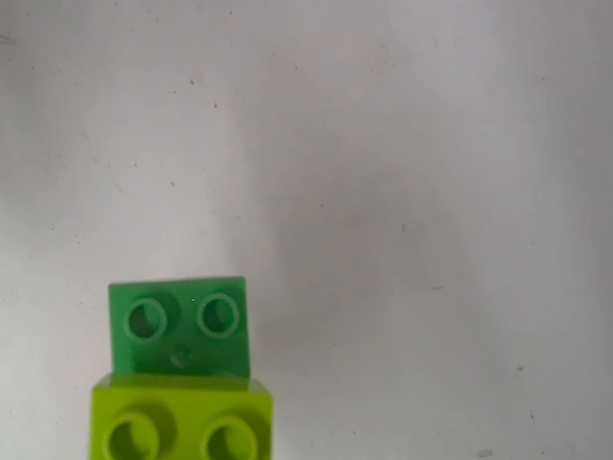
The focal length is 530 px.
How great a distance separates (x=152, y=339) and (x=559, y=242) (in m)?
0.28

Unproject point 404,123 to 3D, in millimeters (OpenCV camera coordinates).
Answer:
(46, -51, 296)

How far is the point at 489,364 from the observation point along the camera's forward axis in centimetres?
30.3

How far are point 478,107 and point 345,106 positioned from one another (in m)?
0.07

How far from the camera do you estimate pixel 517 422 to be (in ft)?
1.00

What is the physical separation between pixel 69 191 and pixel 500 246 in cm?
22.3

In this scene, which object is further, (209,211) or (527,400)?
(527,400)

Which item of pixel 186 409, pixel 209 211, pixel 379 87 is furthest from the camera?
pixel 379 87

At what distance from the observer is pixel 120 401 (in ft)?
0.27

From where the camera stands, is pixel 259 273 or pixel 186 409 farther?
pixel 259 273

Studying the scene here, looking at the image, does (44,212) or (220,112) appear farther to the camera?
(220,112)

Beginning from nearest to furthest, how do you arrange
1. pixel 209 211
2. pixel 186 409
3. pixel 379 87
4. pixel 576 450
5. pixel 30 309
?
pixel 186 409 → pixel 30 309 → pixel 209 211 → pixel 379 87 → pixel 576 450

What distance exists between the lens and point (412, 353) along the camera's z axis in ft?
0.94

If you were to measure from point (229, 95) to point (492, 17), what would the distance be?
149 millimetres

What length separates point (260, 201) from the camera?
26.6cm

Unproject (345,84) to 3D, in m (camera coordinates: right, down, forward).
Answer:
(0.016, -0.069, 0.287)

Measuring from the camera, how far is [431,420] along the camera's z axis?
28.9 cm

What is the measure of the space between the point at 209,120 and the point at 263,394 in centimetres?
19.2

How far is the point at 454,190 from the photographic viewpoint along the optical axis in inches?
11.95

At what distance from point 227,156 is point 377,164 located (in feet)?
0.25

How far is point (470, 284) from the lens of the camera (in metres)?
0.30

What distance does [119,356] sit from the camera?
3.74 inches

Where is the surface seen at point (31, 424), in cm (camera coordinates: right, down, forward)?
(-12.6, 8.4, 21.8)
